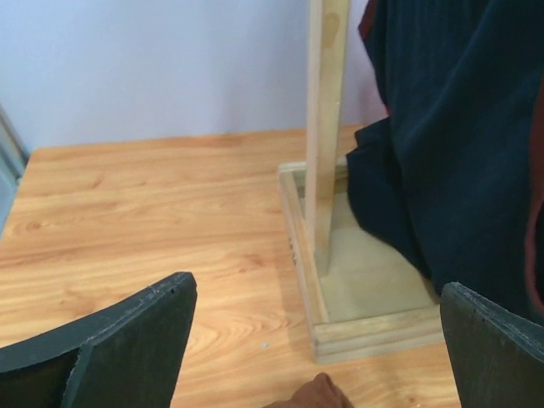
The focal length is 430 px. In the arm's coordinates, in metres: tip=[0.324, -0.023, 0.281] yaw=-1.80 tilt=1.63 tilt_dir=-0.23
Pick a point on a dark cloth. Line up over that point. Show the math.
Dark cloth: pixel (446, 143)
Where the gripper would land: below the picture
Offset right in the picture: about 0.094 m
Offset up in the picture: about 0.183 m
Picture right, in the arm's axes = (cos(yaw), sin(yaw)) = (cos(-1.80), sin(-1.80)) = (-0.227, -0.974)
Picture up, in the arm's axes = (-sin(yaw), cos(yaw)) = (0.974, -0.227)
Move = offset right * picture right + offset up * picture up = 0.094 * (-0.227, -0.974) + 0.183 * (0.974, -0.227) = (0.157, -0.133) m
New position = tip + move = (0.324, -0.023) + (0.157, -0.133) = (0.481, -0.156) m
Distance to move = sqrt(0.157^2 + (-0.133)^2) = 0.206 m
Lined up before moving (within 0.02 m)? 0.206 >= 0.02, so no
